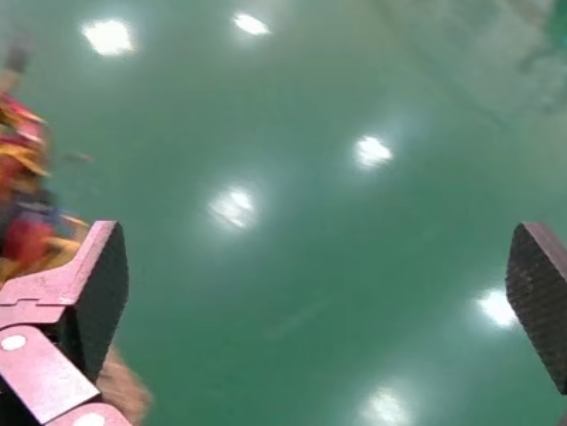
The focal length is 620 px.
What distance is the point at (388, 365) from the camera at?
approx. 1.913 m
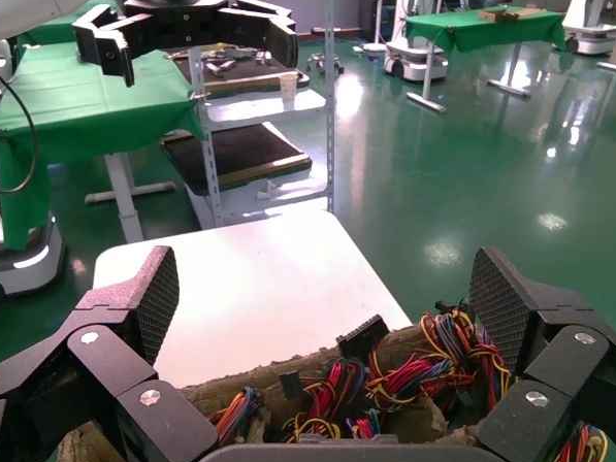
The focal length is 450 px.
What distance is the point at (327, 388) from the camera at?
approx. 0.398 m
